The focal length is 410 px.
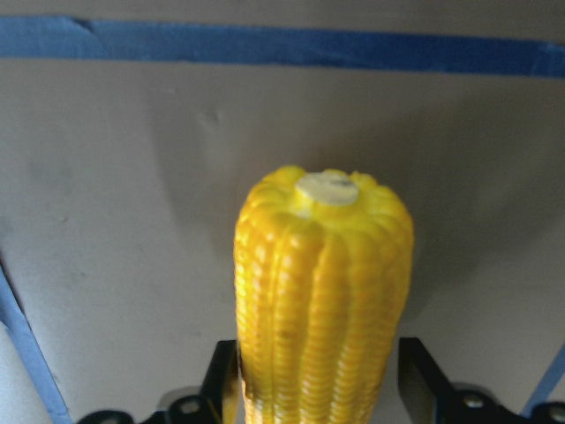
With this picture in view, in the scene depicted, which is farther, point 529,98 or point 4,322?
point 4,322

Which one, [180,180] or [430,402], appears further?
[180,180]

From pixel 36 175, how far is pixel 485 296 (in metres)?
0.169

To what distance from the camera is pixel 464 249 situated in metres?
0.150

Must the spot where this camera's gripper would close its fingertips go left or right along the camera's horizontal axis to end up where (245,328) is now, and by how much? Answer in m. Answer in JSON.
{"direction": "left", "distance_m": 0.023}

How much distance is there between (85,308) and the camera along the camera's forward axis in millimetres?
162

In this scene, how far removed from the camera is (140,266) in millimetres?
150

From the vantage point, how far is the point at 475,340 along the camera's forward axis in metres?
0.179

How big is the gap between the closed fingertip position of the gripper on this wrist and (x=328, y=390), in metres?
0.048

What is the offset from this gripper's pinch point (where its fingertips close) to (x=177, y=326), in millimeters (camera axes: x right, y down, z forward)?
(-57, -11, 8)

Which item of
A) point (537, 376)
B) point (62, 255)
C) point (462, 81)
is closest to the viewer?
point (462, 81)

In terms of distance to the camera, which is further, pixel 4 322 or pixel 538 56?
pixel 4 322

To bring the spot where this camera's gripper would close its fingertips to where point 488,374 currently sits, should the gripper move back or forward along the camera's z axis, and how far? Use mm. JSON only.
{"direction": "forward", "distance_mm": 33}

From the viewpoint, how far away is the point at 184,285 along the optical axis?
0.513 feet

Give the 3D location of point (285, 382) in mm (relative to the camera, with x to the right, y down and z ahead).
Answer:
(0, 47, 113)

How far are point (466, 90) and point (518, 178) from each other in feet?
0.126

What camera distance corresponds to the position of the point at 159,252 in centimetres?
14.7

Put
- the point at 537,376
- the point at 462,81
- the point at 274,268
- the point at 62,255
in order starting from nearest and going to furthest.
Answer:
the point at 274,268 < the point at 462,81 < the point at 62,255 < the point at 537,376

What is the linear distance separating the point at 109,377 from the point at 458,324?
15.7 cm

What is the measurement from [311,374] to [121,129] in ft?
0.290

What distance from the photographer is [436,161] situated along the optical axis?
0.130m

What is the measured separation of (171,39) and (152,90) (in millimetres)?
15

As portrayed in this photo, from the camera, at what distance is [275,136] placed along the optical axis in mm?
124

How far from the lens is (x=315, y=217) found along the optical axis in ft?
0.315

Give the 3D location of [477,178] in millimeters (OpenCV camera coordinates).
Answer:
(62, -11, 134)

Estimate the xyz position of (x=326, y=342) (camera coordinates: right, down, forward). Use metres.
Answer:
(0.010, 0.032, 0.101)

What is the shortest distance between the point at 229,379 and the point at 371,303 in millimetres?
54
